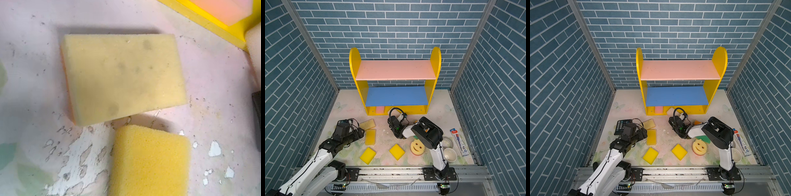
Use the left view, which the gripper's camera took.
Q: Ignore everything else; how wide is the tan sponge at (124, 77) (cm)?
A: Around 6.9 centimetres
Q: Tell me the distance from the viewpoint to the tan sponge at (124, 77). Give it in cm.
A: Around 17.7 centimetres
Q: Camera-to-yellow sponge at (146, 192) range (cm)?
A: Around 16.8 centimetres
